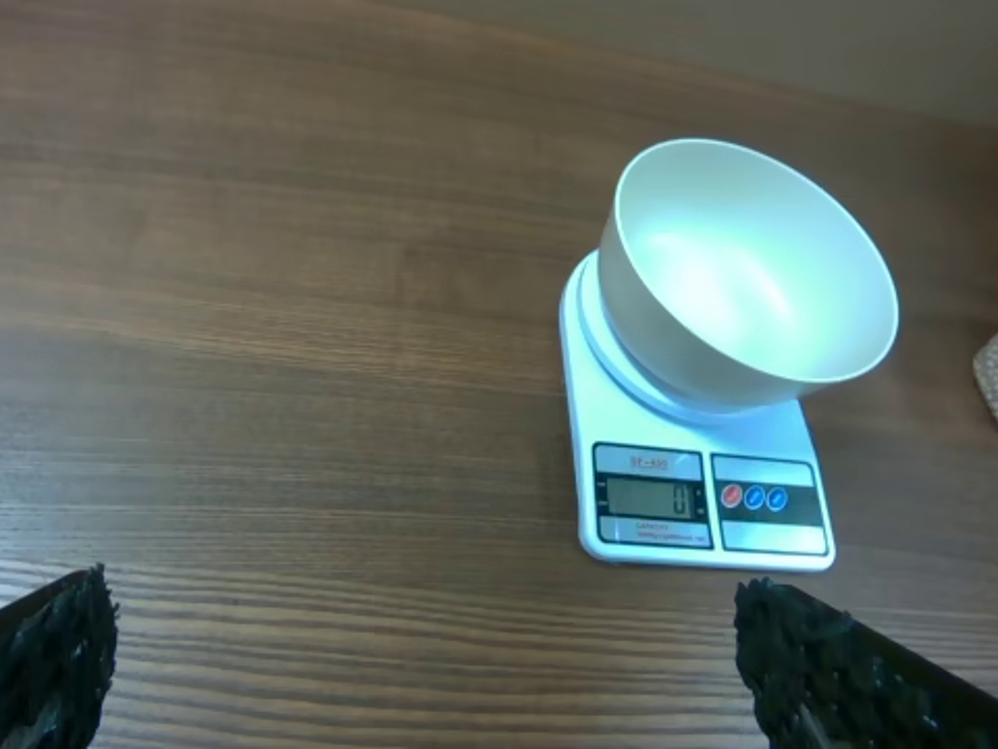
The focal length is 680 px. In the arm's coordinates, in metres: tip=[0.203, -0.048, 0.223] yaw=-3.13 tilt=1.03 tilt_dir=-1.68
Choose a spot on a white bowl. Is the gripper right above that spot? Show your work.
White bowl: at (743, 273)
Spot straight below the gripper: (331, 737)
Offset right in the image: about 0.235 m
Offset up in the image: about 0.266 m
Image right, in the arm's axes = (cos(yaw), sin(yaw)) = (cos(-3.13), sin(-3.13)) = (-1.000, -0.012)
Image up, in the arm's axes = (-sin(yaw), cos(yaw)) = (0.012, -1.000)
Move = offset right * image right + offset up * image up = 0.235 * (-1.000, -0.012) + 0.266 * (0.012, -1.000) = (-0.232, -0.269) m
New position = tip + move = (0.203, -0.048) + (-0.232, -0.269) = (-0.029, -0.317) m
Length of the move = sqrt((-0.232)^2 + (-0.269)^2) = 0.355 m
Lined up (within 0.02 m)? 0.355 >= 0.02, so no
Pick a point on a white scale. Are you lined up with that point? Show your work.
White scale: at (697, 475)
Spot straight below the gripper: (331, 737)
Offset right in the image: about 0.191 m
Offset up in the image: about 0.134 m
Image right, in the arm's axes = (cos(yaw), sin(yaw)) = (cos(-3.13), sin(-3.13)) = (-1.000, -0.012)
Image up, in the arm's axes = (-sin(yaw), cos(yaw)) = (0.012, -1.000)
Move = offset right * image right + offset up * image up = 0.191 * (-1.000, -0.012) + 0.134 * (0.012, -1.000) = (-0.189, -0.136) m
New position = tip + move = (0.203, -0.048) + (-0.189, -0.136) = (0.014, -0.184) m
Length of the move = sqrt((-0.189)^2 + (-0.136)^2) = 0.233 m
Lined up (within 0.02 m)? 0.233 >= 0.02, so no
